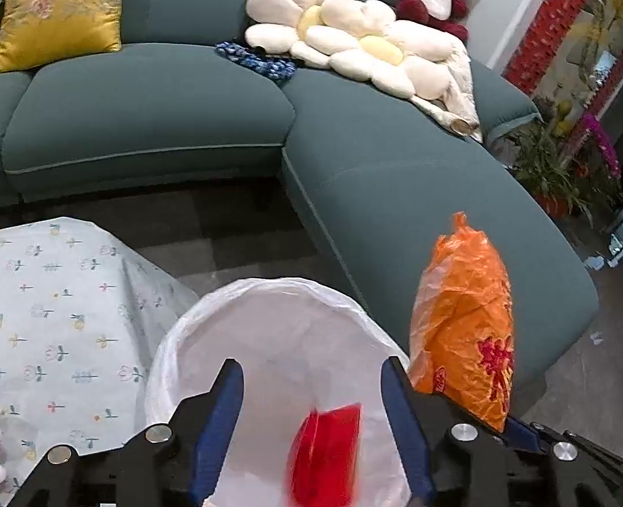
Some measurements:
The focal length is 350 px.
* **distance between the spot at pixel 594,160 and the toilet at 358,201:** not visible
* **real distance the floral tablecloth at 22,296 to the spot at pixel 416,487:** 38.1 centimeters
* **Euclidean distance the spot at pixel 486,266 to the white-lined bin at 278,302:** 23.9 centimeters
